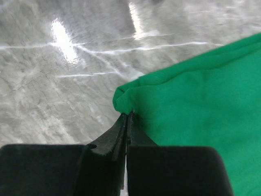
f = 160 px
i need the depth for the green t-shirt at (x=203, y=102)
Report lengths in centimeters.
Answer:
Its depth is about 16.3 centimeters.
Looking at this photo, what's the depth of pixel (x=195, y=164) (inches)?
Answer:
1.2 inches or so.
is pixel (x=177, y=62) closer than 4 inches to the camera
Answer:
No.
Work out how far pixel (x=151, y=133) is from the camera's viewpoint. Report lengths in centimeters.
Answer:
Looks like 16.8 centimeters.
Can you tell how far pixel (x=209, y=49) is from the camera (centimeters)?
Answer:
It's about 16.0 centimeters away.
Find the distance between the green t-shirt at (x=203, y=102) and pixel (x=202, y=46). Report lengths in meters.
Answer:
The distance is about 0.056 meters.
